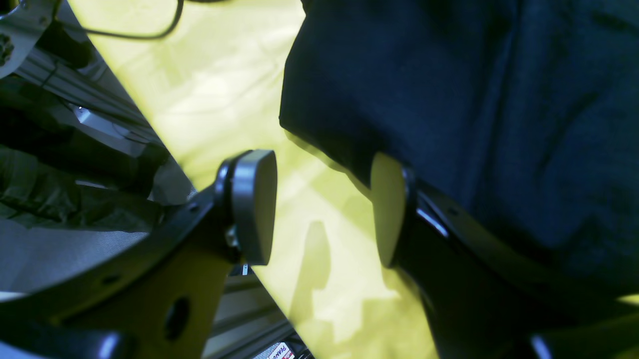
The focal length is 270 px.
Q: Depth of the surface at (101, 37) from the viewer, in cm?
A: It's roughly 31 centimetres from the lens.
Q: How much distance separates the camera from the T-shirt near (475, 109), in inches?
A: About 7 inches.
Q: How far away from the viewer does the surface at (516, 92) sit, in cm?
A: I'd estimate 18 centimetres.
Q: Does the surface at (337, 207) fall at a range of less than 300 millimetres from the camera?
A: yep
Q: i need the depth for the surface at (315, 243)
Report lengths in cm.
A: That's 20 centimetres.
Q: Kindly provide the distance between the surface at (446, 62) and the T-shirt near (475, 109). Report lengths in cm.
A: Looks like 4 centimetres.
